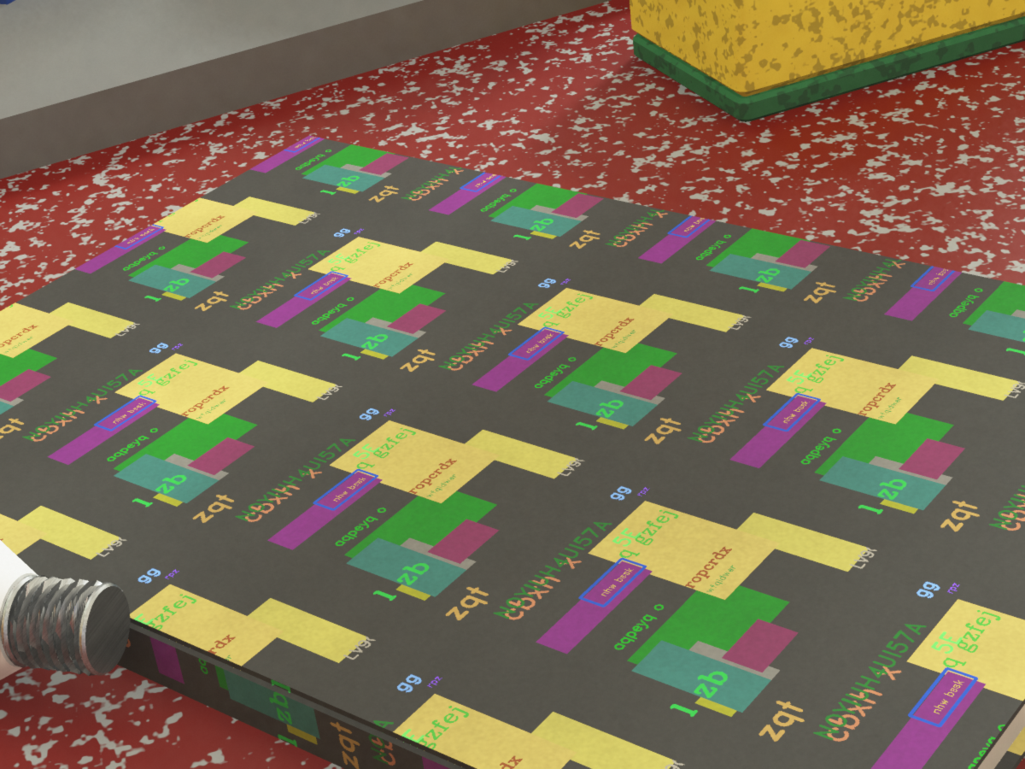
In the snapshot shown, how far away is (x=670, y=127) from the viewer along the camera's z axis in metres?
0.450

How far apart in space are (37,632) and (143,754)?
0.023 m

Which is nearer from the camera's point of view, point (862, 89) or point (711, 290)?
point (711, 290)

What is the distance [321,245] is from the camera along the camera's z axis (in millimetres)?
392

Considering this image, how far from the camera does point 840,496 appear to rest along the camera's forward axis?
294 millimetres

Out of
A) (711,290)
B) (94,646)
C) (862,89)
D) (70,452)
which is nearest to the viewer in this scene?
(94,646)

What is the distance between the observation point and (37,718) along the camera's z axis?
28.6 centimetres

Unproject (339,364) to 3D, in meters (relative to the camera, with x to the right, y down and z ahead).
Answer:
(-0.032, -0.004, 0.348)

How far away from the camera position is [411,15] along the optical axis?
1.652ft

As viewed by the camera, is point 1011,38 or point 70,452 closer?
point 70,452

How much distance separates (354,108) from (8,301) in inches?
4.45

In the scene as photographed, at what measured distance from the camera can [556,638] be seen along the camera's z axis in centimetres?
27.1

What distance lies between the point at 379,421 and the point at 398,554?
0.041 meters

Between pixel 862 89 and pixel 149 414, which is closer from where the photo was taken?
pixel 149 414

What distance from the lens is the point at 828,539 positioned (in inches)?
11.20

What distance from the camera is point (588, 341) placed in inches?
13.56

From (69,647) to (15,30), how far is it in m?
0.291

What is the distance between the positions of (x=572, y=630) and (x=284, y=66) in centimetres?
25.8

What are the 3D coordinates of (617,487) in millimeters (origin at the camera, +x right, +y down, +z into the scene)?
(17, 16, 303)

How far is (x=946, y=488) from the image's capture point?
29.2cm

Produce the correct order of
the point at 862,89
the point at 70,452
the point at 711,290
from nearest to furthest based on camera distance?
the point at 70,452 → the point at 711,290 → the point at 862,89

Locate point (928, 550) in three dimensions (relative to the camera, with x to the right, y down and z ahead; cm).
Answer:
(6.1, 2.4, 27.9)

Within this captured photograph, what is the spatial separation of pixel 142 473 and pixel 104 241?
0.122m
